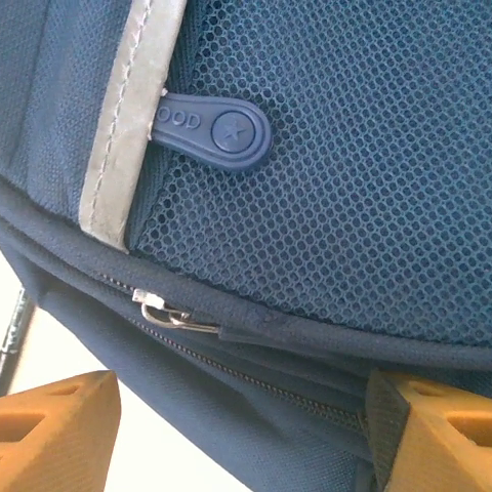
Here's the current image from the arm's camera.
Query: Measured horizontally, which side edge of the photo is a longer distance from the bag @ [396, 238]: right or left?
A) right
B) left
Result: B
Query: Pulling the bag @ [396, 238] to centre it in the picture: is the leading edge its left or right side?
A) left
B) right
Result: A
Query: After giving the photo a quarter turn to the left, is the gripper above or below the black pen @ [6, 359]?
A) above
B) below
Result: A
